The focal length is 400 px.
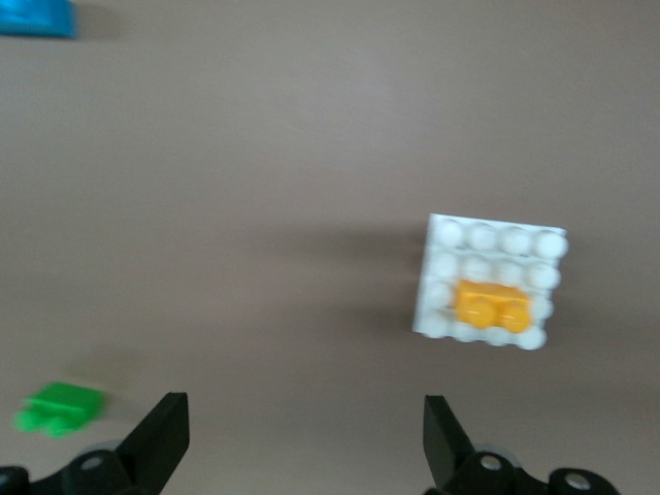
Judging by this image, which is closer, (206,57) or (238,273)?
(206,57)

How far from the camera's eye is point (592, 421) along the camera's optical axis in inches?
17.39

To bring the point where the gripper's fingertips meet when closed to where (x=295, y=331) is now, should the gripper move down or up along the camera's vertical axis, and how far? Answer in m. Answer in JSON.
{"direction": "down", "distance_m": 0.026}

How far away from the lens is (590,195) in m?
0.376

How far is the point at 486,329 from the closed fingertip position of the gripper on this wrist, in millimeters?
269

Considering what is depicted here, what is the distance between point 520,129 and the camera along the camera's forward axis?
367 mm

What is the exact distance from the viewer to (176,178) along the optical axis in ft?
1.348

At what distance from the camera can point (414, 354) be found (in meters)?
0.440

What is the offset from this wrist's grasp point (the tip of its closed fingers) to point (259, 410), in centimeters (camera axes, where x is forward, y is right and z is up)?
(31.6, -7.9, -13.0)

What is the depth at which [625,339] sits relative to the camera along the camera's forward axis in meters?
0.411

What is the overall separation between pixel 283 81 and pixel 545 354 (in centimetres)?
38.8

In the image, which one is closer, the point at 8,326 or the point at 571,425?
the point at 571,425

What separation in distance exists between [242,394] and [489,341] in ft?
0.941

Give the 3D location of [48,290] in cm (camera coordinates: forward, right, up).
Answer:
(46.3, -33.2, -4.5)

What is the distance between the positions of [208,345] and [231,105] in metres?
0.266

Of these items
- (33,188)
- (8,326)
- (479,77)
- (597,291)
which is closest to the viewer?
(479,77)

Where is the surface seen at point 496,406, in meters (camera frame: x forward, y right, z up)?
(0.448, 0.184, -0.175)

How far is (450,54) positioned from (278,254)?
25.1cm

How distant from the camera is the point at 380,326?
17.11 inches

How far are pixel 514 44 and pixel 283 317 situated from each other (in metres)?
0.346

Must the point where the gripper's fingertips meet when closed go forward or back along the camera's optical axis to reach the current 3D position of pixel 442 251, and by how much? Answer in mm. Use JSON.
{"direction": "forward", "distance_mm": 226}

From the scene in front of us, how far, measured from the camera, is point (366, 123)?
0.378m

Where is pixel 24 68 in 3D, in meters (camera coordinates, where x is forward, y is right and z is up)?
(0.395, -0.307, 0.182)

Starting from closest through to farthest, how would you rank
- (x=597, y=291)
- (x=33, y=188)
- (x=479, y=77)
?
(x=479, y=77) → (x=597, y=291) → (x=33, y=188)

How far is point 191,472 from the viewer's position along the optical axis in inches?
20.35

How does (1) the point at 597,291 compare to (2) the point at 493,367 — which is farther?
(2) the point at 493,367

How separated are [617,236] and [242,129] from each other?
0.379 metres
